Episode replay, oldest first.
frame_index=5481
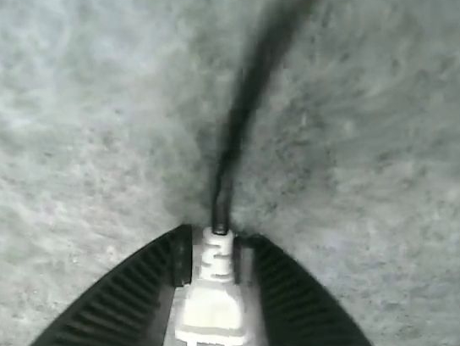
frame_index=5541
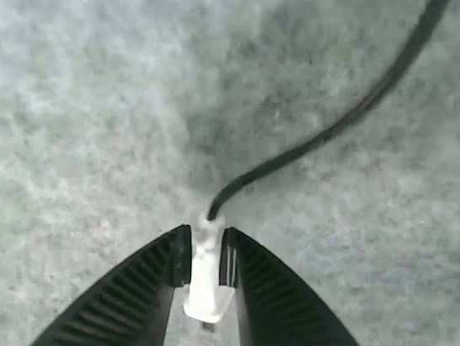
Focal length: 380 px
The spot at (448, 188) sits 12.7 cm from the camera.
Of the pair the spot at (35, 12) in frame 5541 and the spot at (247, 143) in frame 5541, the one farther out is the spot at (247, 143) in frame 5541.
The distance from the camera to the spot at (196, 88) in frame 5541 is 10.9 cm.
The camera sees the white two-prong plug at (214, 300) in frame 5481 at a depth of 12.0 cm.
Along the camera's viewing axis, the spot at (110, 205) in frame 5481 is 11.2 cm out.
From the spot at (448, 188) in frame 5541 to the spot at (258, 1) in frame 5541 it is 8.6 cm.
